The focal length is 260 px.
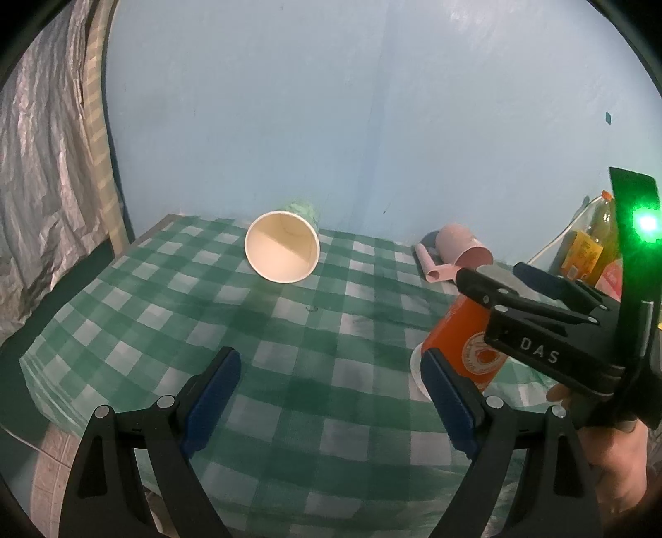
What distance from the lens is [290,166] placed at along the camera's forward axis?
382mm

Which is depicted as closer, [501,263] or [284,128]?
[284,128]

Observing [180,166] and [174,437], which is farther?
[180,166]

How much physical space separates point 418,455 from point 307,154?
0.411 meters

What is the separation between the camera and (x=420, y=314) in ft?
0.950

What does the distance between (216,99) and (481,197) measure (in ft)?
1.619

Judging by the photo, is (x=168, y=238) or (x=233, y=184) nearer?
(x=168, y=238)

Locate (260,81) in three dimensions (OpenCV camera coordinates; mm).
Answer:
(-107, -307, 297)

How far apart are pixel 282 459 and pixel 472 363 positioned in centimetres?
15.5

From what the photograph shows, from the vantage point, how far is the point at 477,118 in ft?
1.014

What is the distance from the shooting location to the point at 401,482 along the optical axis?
0.436 ft

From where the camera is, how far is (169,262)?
0.296 meters

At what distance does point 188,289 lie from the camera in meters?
0.263

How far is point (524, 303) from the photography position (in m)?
0.110

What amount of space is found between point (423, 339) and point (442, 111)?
34.7 centimetres

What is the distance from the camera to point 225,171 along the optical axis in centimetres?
38.5

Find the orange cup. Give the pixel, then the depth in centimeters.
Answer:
[468,351], 16.5 centimeters

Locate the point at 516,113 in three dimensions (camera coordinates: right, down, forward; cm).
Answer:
(33.4, -29.5, 28.5)
